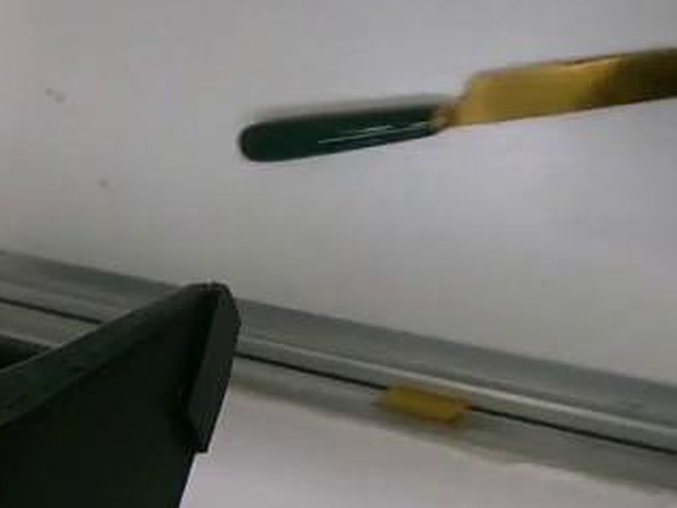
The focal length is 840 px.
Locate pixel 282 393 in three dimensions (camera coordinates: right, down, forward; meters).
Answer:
(-0.023, 0.061, 0.381)

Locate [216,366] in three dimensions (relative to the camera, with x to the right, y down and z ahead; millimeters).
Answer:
(-21, 20, 156)

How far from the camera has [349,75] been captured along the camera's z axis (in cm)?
29.0

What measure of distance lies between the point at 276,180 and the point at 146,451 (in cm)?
20.7

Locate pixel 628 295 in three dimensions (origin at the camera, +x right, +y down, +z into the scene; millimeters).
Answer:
(100, 15, 281)

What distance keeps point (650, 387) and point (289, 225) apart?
151 millimetres

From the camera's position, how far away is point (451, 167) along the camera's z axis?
289 millimetres

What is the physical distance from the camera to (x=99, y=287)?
410 millimetres

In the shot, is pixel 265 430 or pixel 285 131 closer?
pixel 285 131

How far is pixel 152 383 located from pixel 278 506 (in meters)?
0.31

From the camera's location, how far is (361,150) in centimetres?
30.3

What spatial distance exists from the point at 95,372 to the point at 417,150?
19.5 centimetres

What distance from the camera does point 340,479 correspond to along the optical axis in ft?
1.28

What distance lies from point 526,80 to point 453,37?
2.7 centimetres

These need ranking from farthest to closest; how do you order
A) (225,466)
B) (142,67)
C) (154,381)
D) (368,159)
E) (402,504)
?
(225,466) → (402,504) → (142,67) → (368,159) → (154,381)

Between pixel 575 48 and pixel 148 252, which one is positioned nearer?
pixel 575 48

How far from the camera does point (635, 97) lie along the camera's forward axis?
24.4 centimetres

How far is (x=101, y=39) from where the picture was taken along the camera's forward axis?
1.097 feet

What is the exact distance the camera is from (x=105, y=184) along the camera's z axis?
1.227 feet

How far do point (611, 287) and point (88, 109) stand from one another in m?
0.22

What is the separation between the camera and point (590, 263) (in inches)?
11.07

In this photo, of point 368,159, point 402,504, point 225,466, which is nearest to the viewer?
point 368,159

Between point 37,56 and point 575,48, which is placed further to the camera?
point 37,56
